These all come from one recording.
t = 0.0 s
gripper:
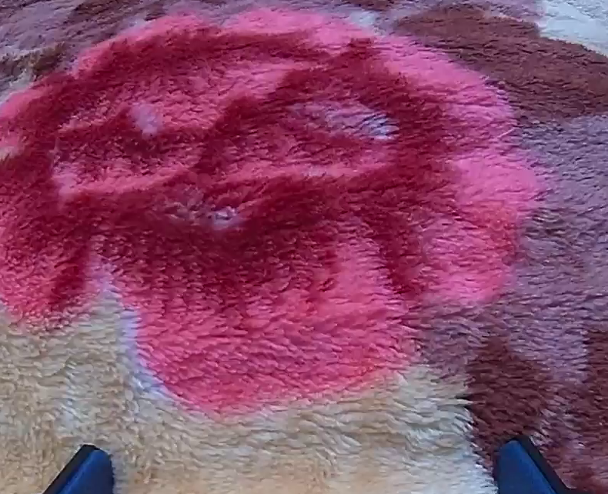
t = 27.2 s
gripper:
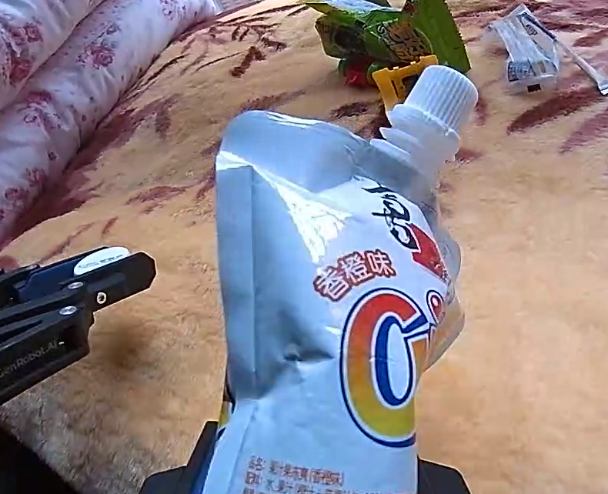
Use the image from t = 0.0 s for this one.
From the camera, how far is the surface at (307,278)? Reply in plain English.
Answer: The photo places the surface at (307,278) at a depth of 123 millimeters.
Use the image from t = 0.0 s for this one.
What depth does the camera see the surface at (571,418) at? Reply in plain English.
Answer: Relative to the camera, the surface at (571,418) sits at a depth of 103 millimeters.
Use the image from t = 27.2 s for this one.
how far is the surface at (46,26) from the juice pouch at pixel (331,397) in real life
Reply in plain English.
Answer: The real-world distance between the juice pouch at pixel (331,397) and the surface at (46,26) is approximately 565 millimeters.
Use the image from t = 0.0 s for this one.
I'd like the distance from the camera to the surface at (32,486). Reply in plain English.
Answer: The surface at (32,486) sits 92 millimeters from the camera.
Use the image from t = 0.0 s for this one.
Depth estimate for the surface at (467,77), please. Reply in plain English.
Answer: The surface at (467,77) has a depth from the camera of 163 millimeters.
